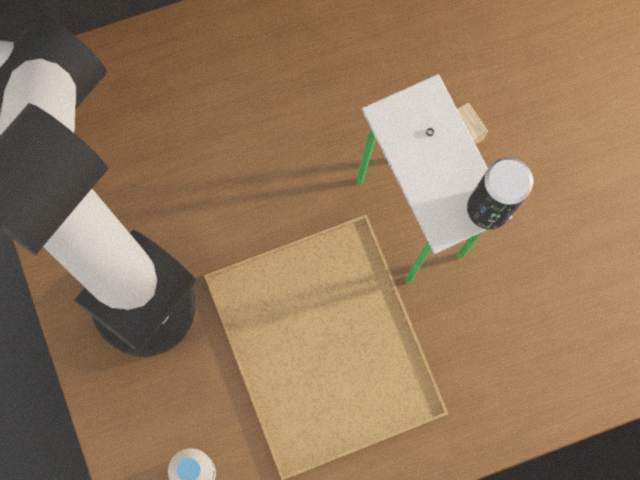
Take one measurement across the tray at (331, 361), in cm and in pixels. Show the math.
True size ≈ 30.1 cm
Edge pixels: (287, 244), (364, 446)
Size in pixels = √((364 − 287)² + (446 − 244)²) = 216 px
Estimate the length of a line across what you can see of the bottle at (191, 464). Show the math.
True size ≈ 5.6 cm
Edge pixels: (169, 464), (213, 464)
Size in pixels = 213 − 169 = 44 px
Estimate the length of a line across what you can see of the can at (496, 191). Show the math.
True size ≈ 4.9 cm
Edge pixels: (481, 180), (517, 207)
Size in pixels = √((517 − 481)² + (207 − 180)²) = 45 px
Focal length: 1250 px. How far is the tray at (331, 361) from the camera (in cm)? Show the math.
Distance from the camera = focal length × true size ÷ size in pixels = 1250 × 30.1 ÷ 216 = 174.2 cm
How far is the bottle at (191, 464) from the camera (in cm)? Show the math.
Distance from the camera = focal length × true size ÷ size in pixels = 1250 × 5.6 ÷ 44 = 159.1 cm
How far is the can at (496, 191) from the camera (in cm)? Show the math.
Distance from the camera = focal length × true size ÷ size in pixels = 1250 × 4.9 ÷ 45 = 136.1 cm
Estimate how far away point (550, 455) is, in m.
2.617
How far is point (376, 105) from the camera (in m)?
1.518
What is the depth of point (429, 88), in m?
1.526
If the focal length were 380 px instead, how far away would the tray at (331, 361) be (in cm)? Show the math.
Distance from the camera = focal length × true size ÷ size in pixels = 380 × 30.1 ÷ 216 = 53.0 cm
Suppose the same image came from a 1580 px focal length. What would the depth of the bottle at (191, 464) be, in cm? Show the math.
Distance from the camera = focal length × true size ÷ size in pixels = 1580 × 5.6 ÷ 44 = 201.1 cm
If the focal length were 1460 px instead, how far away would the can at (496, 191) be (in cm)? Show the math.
Distance from the camera = focal length × true size ÷ size in pixels = 1460 × 4.9 ÷ 45 = 159.0 cm
